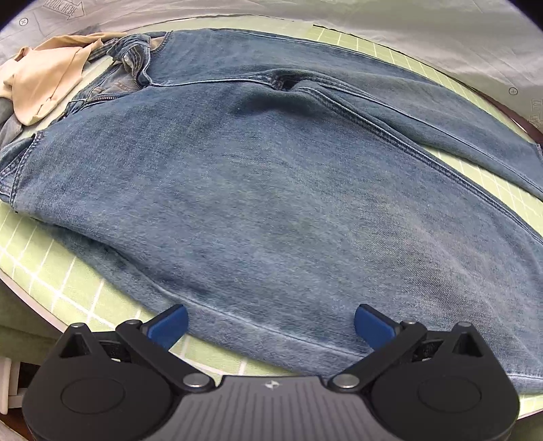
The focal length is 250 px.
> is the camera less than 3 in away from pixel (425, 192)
No.
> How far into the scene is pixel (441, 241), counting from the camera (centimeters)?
18.3 cm, roughly.
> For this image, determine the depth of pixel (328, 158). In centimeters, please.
It's roughly 20.1 cm from the lens.
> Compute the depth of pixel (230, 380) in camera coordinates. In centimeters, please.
About 6.1 cm.
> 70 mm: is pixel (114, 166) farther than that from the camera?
Yes.
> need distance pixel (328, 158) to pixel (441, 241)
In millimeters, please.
Approximately 121 mm.
